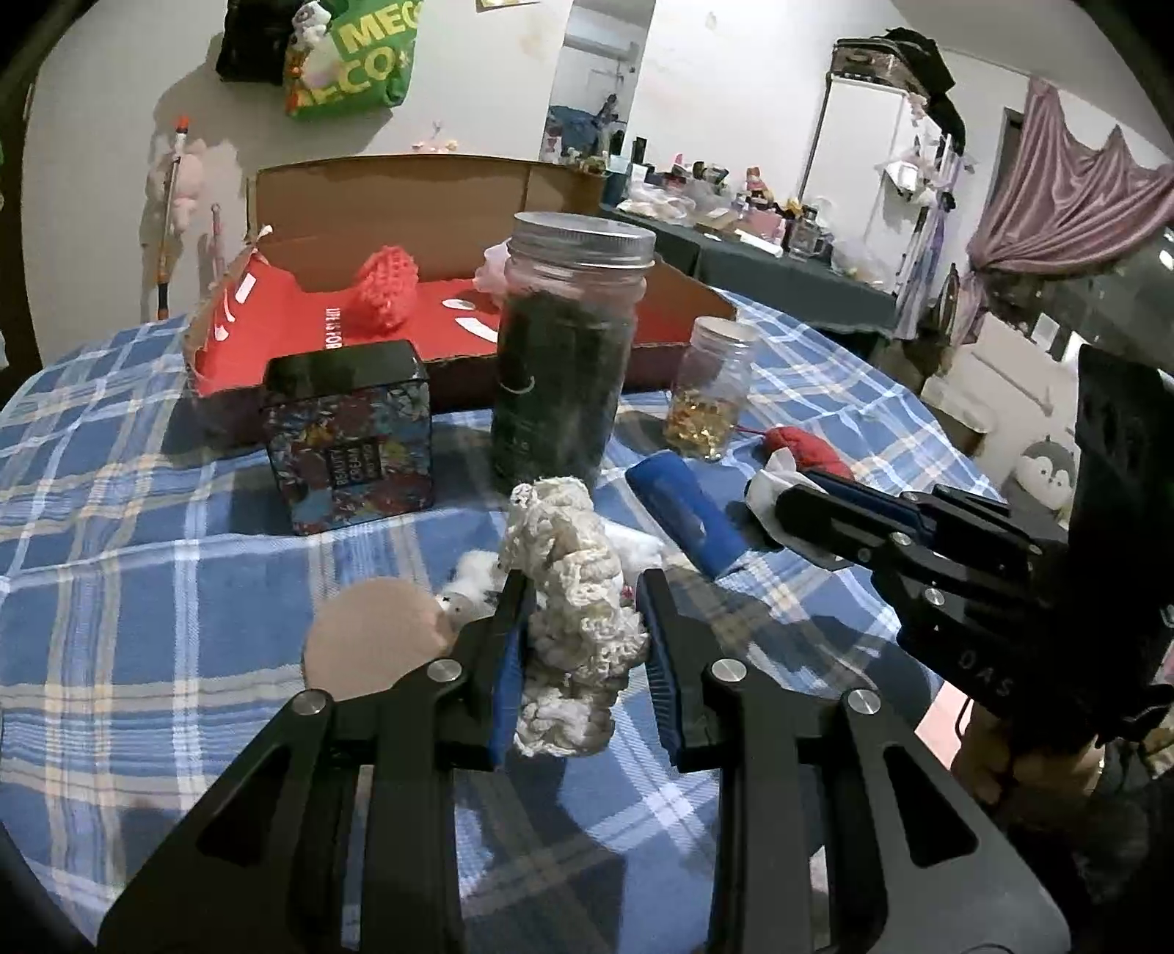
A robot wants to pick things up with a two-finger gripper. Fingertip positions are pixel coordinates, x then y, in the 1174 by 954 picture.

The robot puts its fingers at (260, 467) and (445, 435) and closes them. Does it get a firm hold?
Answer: Yes

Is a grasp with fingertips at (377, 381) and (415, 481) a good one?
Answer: Yes

